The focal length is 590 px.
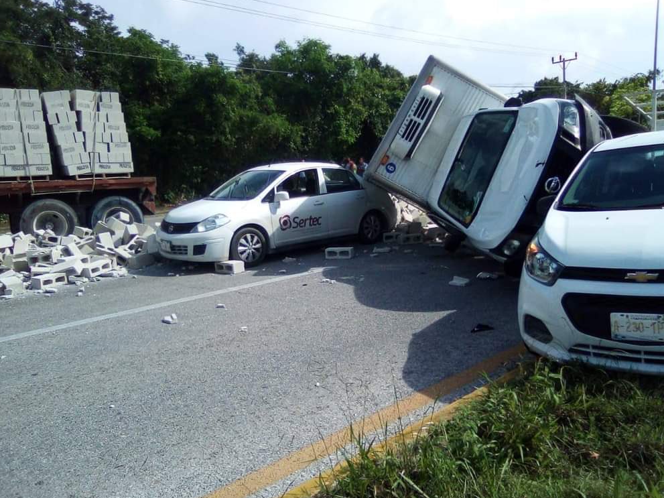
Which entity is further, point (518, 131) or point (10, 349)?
point (518, 131)

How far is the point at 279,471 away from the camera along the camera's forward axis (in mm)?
3426

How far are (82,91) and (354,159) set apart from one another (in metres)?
18.5

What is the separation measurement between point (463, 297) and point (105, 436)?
173 inches

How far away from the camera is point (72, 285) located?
918 centimetres

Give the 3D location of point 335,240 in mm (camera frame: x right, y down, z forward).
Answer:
(62, -149, 10859)

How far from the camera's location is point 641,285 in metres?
3.70

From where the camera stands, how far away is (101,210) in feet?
43.5

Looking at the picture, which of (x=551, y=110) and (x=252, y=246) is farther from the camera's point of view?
(x=252, y=246)

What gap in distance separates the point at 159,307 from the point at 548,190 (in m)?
4.84

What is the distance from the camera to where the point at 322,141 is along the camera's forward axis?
1087 inches

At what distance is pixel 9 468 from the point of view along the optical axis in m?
3.68

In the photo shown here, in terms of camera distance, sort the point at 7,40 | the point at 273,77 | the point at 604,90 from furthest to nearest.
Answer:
the point at 604,90, the point at 273,77, the point at 7,40

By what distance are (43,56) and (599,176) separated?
2514 centimetres

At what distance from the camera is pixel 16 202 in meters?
12.2

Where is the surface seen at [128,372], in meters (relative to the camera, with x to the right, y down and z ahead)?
(-1.76, 1.07, 5.15)

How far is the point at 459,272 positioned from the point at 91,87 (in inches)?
805

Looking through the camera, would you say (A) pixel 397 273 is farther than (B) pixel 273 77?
No

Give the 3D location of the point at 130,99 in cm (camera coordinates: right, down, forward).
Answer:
(-834, -618, 2454)

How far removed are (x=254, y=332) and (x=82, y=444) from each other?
95.0 inches

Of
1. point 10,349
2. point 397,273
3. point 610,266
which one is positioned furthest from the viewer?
point 397,273

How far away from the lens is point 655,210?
14.9 ft

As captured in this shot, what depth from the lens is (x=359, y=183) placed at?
11.1 m
